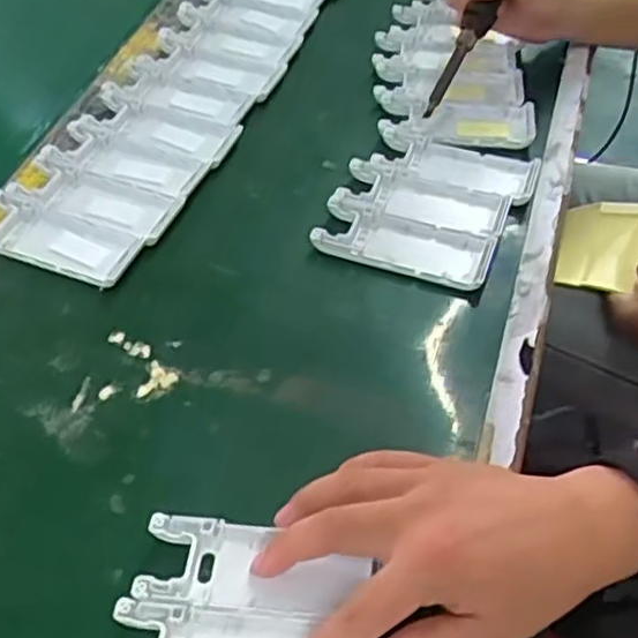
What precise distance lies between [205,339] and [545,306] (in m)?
0.195

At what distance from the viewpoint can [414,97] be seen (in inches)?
22.14

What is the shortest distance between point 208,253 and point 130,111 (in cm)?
15.0

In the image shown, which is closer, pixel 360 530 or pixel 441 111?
pixel 360 530

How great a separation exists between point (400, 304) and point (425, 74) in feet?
0.706

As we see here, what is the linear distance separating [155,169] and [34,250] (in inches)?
3.96

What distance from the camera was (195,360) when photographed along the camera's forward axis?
429 mm

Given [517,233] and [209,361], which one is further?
[517,233]

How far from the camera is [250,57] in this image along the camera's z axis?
61.5 cm

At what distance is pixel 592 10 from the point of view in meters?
0.578

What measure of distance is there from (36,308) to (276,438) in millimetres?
164

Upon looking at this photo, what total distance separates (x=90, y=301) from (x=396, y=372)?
0.179 meters

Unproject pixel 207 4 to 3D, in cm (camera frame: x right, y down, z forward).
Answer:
(-9.3, -26.3, 65.7)

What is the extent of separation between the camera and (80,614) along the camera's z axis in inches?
13.24

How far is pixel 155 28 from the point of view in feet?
2.160

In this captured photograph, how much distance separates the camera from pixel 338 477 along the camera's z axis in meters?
0.341

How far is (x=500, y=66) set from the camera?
23.69 inches

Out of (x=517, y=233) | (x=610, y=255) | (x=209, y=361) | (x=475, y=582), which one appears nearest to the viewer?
(x=475, y=582)

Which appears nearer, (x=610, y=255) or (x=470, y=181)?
(x=470, y=181)

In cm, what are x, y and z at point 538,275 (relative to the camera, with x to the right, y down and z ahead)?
(13.0, -2.6, 45.9)

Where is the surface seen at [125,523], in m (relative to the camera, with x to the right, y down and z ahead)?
(-0.090, 0.095, 0.362)

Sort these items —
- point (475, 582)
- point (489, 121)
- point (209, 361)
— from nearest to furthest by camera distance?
point (475, 582)
point (209, 361)
point (489, 121)

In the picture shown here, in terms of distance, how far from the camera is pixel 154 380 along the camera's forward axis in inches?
16.44
